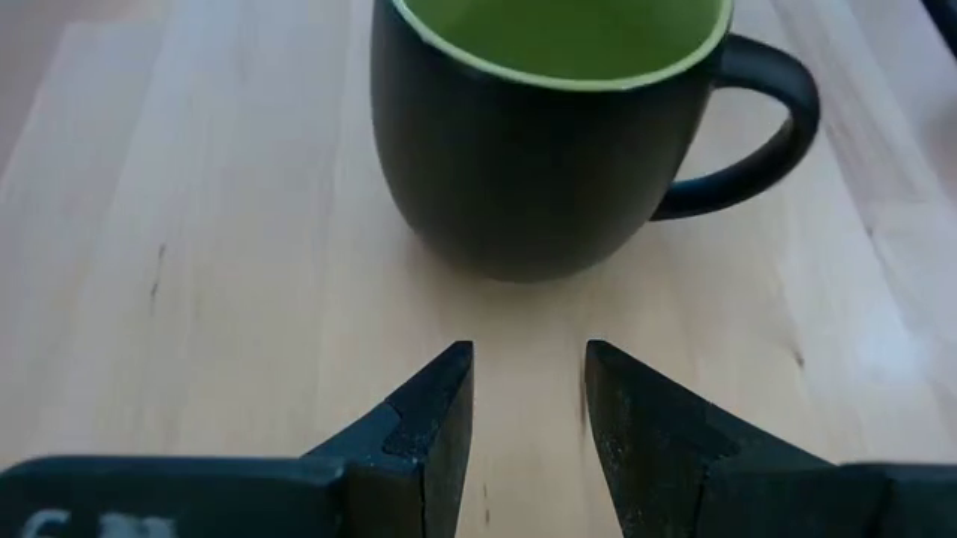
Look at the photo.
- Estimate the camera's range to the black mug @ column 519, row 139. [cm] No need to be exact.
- The z-distance from the camera to the black mug @ column 519, row 139 is 11 centimetres.
